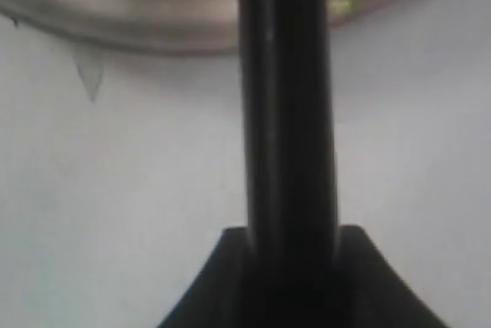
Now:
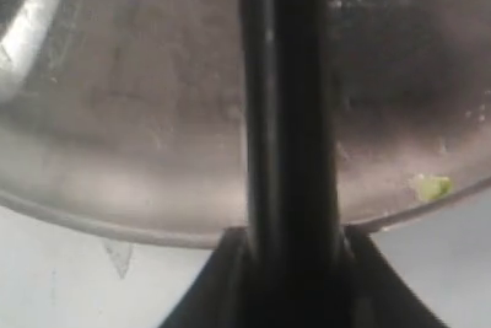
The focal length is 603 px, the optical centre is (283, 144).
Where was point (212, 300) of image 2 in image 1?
on the gripper
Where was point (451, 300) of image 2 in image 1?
[367, 143]
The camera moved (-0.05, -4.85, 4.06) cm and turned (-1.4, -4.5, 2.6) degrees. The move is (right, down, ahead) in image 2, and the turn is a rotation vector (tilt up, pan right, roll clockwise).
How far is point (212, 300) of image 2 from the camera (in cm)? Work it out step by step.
Match in image 1: it moves with the camera, so can't triangulate
Depth ≈ 10.0 cm
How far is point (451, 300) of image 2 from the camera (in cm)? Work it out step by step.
Match in image 1: (367, 143)
Lens distortion: small
With the camera's turn undone = (367, 143) rotated by (1.4, 4.5, -2.6) degrees = (415, 123)
Parallax in y = 123 − 300 = -177 px
Pixels from centre = 123 − 144 = -21 px
Depth = (focal length × move down − pixels from centre × move ahead) ÷ parallax = (603 × (-4.85) − (-21) × 4.06) ÷ (-177) = (-2924.55 − (-85.26)) ÷ (-177) = -2839.29 ÷ (-177) = 16.0 cm
